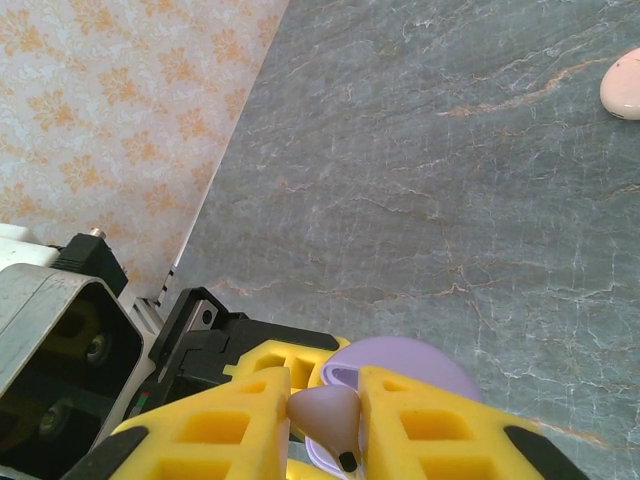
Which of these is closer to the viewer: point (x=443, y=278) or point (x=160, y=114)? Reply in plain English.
Measured from the camera, the closer of point (x=443, y=278) and point (x=160, y=114) is point (x=443, y=278).

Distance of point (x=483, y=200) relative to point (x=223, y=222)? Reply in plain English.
Point (x=223, y=222) and point (x=483, y=200) are 38 cm apart.

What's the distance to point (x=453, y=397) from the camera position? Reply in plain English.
In camera coordinates, point (x=453, y=397) has a depth of 7 cm.

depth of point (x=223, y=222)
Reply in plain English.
Point (x=223, y=222) appears at a camera distance of 58 cm.

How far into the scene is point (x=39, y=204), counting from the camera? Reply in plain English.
The depth of point (x=39, y=204) is 56 cm.

